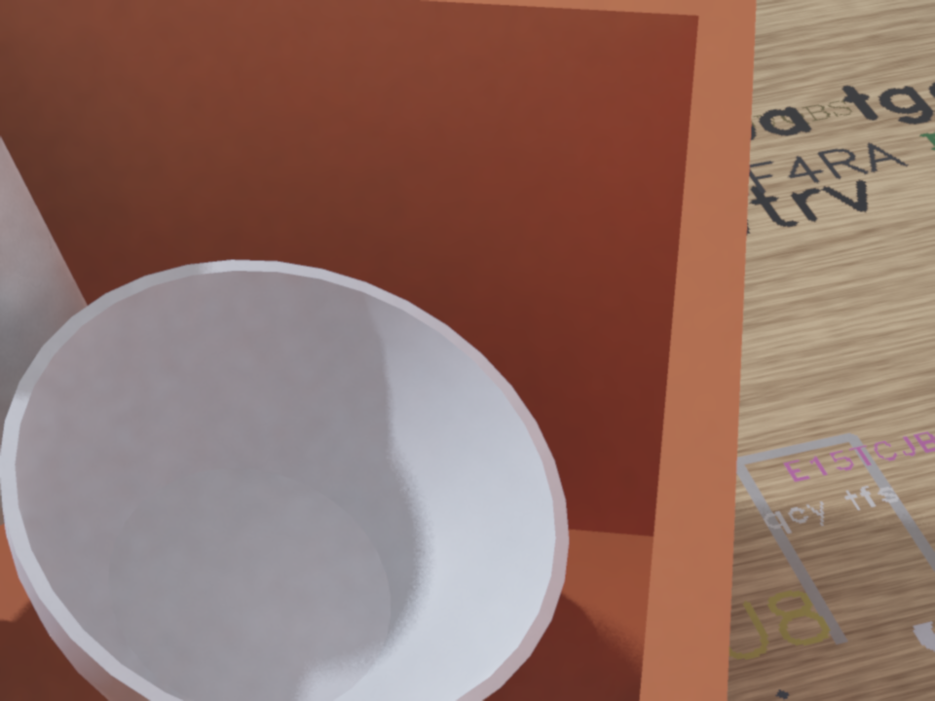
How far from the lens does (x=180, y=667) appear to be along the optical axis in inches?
16.10

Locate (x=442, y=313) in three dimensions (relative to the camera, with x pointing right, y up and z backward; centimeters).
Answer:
(-0.6, 0.9, -49.9)

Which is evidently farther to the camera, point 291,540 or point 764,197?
point 764,197

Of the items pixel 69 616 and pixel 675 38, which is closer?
pixel 69 616

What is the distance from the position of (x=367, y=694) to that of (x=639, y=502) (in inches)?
5.57

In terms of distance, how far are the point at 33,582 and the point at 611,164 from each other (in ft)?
0.581

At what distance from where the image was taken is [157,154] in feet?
1.570

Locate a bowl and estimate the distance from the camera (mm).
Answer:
[279, 495], 444 mm

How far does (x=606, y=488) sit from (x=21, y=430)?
0.195 m

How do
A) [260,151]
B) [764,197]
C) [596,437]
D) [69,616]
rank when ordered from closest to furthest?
1. [69,616]
2. [260,151]
3. [596,437]
4. [764,197]

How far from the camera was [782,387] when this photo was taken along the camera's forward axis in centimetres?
59.3

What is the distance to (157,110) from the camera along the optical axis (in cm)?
47.0

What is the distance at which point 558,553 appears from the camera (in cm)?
40.3

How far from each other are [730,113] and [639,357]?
4.36 inches

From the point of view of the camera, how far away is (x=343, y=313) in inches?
17.18

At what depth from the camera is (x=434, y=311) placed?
499 mm

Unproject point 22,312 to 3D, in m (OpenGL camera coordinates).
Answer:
(-0.098, 0.008, -0.423)

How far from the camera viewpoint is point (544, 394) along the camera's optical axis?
51.2 centimetres
